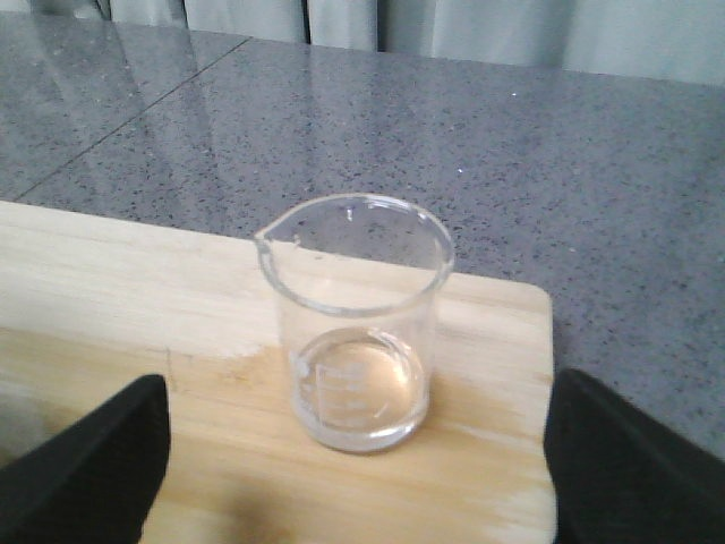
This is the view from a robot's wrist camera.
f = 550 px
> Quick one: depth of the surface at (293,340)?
Roughly 13.6 cm.
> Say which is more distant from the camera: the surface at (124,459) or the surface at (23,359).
The surface at (23,359).
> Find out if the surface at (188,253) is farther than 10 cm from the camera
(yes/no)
Yes.
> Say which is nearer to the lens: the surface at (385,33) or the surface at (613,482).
The surface at (613,482).
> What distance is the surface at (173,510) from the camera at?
Roughly 14.7 cm.
